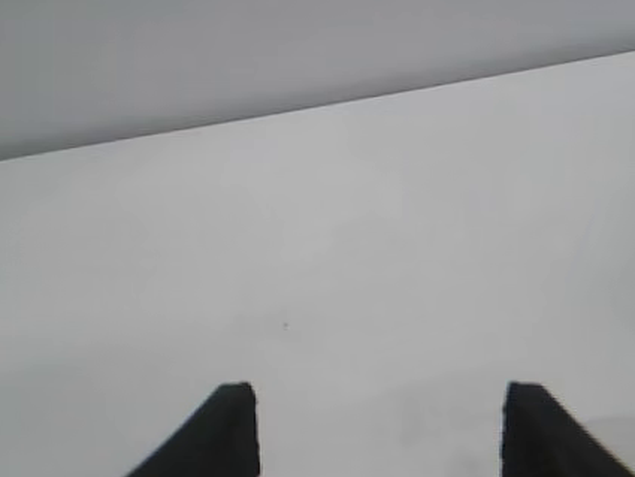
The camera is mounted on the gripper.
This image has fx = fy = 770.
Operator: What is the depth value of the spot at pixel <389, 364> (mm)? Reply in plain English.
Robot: From the lens, the spot at pixel <389, 364> is about 328 mm away.
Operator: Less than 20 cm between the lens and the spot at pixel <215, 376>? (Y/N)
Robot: N
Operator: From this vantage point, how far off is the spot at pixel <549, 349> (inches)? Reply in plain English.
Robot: In camera coordinates, the spot at pixel <549, 349> has a depth of 13.0 in.
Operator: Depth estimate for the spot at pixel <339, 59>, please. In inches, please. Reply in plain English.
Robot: From where the picture was taken, the spot at pixel <339, 59> is about 15.5 in away.
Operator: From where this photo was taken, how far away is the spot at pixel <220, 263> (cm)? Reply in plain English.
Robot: The distance from the camera to the spot at pixel <220, 263> is 35.6 cm.
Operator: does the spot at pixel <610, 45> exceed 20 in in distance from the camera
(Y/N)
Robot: N
